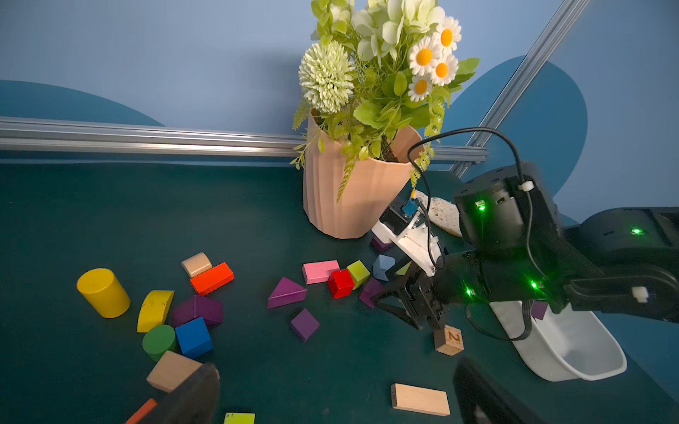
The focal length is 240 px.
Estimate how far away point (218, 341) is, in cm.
29.3
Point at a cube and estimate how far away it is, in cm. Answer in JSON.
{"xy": [194, 337], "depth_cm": 26.4}
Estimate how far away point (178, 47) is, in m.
0.363
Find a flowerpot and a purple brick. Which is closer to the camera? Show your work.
Flowerpot: pixel (345, 218), depth ≈ 40.8 cm
Purple brick: pixel (199, 306), depth ≈ 28.8 cm
Compare the depths: 28.8 < 40.8
Closer to the camera: purple brick
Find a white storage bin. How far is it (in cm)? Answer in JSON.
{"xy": [569, 348], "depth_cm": 44.2}
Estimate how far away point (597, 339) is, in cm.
41.6
